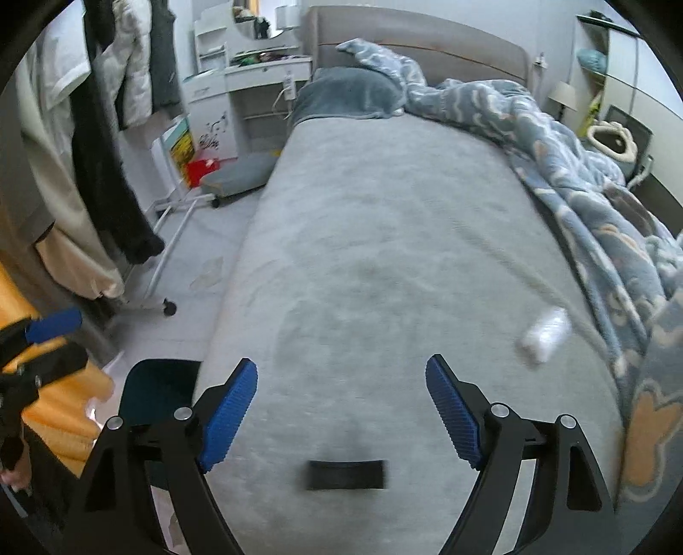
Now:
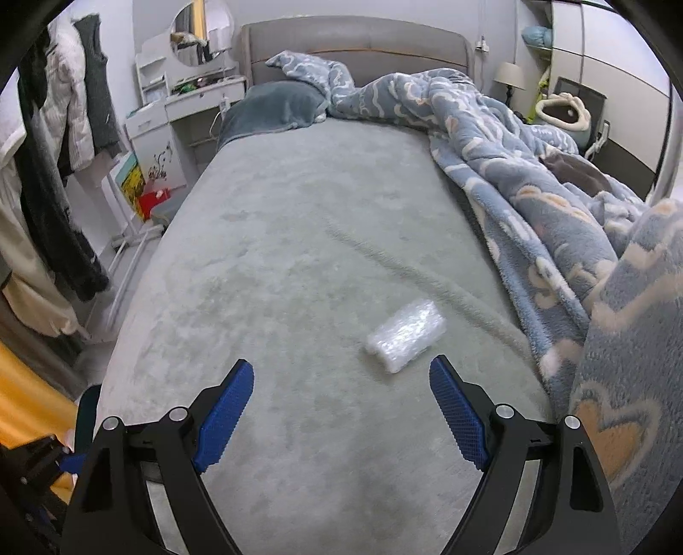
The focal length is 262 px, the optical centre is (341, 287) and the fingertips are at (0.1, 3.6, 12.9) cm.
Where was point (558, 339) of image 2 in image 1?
[627, 349]
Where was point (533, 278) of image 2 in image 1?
[612, 301]
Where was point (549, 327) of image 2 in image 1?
[621, 339]
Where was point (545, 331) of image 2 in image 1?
[618, 342]
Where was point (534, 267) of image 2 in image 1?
[614, 293]
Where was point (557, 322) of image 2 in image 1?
[626, 337]
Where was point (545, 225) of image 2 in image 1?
[622, 260]
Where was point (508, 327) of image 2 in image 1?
[597, 336]
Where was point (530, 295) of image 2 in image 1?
[609, 313]
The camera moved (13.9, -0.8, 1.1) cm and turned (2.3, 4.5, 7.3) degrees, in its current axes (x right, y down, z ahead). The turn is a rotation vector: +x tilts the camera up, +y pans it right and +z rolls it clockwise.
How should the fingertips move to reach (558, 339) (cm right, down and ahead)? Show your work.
Match in image 1: (627, 349)
Lens distortion: too large to triangulate
Depth by eye ≈ 16.8 cm
Right of the camera ≈ 19.2 cm
Down from the camera ≈ 4.6 cm
From the fingertips = (right, down, depth) - fingertips = (19.2, 4.6, 16.8) - (0.1, 3.6, 12.9) = (19.1, 1.0, 3.9) cm
Between the fingers? no
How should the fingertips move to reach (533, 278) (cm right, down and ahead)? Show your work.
Match in image 1: (612, 301)
Lens distortion: too large to triangulate
Depth by eye ≈ 21.1 cm
Right of the camera ≈ 19.3 cm
Down from the camera ≈ -0.8 cm
From the fingertips = (right, down, depth) - fingertips = (19.3, -0.8, 21.1) - (0.1, 3.6, 12.9) = (19.2, -4.4, 8.2) cm
Between the fingers? no
